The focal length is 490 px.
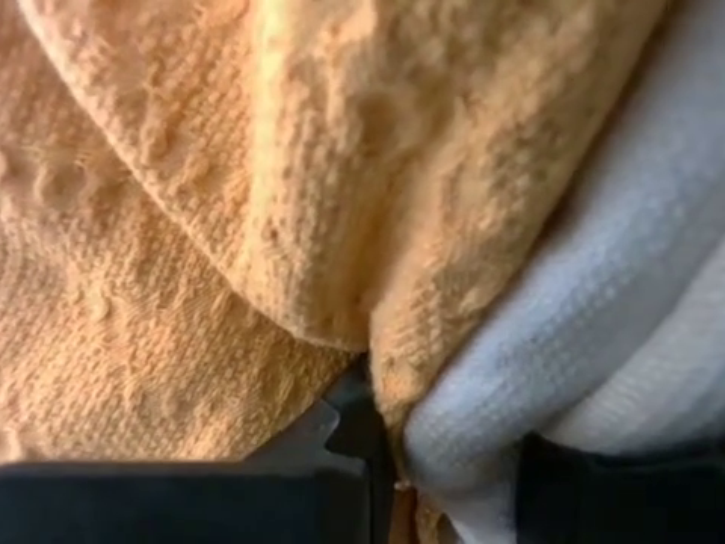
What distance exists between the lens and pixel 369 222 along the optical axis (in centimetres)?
7.3

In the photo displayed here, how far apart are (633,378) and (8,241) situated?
12.4 cm

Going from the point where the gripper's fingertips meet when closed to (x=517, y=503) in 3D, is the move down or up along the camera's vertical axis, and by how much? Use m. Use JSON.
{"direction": "down", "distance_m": 0.021}

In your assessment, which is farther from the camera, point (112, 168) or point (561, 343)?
point (112, 168)

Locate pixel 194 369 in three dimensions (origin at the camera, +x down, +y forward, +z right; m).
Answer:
(0.020, 0.104, -0.035)

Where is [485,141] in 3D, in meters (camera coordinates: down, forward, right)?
(-0.016, 0.059, 0.015)

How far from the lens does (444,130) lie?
0.062 meters

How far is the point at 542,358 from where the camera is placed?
63 mm

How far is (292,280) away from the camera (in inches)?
3.21

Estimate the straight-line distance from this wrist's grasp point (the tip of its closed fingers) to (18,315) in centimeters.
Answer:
9.6

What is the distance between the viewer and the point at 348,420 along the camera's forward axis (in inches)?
2.56

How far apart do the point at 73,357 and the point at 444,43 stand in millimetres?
102

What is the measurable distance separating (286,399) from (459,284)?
0.168ft

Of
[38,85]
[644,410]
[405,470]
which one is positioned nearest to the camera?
[644,410]

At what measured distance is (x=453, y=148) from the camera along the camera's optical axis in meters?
0.062

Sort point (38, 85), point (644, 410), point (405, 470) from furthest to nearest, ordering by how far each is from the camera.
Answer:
point (38, 85)
point (405, 470)
point (644, 410)

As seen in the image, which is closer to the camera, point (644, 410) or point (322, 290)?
point (644, 410)

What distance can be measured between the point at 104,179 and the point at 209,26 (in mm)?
41

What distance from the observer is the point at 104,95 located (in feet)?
0.298

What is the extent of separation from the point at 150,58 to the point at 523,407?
85 mm

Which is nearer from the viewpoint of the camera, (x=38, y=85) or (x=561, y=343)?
(x=561, y=343)

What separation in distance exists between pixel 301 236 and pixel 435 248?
2.2 centimetres

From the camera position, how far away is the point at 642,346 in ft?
0.196

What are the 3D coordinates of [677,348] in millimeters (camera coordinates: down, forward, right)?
(9, 57, 39)

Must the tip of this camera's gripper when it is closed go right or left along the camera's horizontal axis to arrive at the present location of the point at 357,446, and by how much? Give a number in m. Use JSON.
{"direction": "left", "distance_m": 0.019}

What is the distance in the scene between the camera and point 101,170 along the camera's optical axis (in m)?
0.105

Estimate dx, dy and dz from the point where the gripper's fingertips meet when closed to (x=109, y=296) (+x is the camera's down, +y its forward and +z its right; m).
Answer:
(-0.013, 0.000, -0.073)
